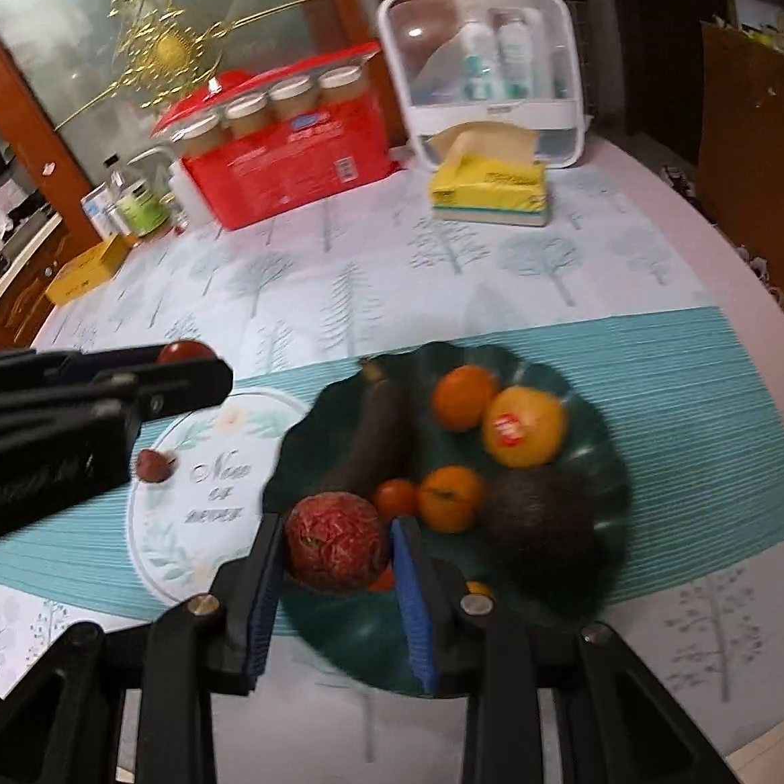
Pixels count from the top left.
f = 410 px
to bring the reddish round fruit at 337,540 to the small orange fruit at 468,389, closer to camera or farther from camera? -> farther
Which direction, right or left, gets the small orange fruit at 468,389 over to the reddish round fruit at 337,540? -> left
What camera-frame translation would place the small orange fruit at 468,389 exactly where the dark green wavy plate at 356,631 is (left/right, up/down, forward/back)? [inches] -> left 2.8 inches, down 5.5 inches, back 1.4 inches
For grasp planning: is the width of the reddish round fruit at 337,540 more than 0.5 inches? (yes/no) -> yes
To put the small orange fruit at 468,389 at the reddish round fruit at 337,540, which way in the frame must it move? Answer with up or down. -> down
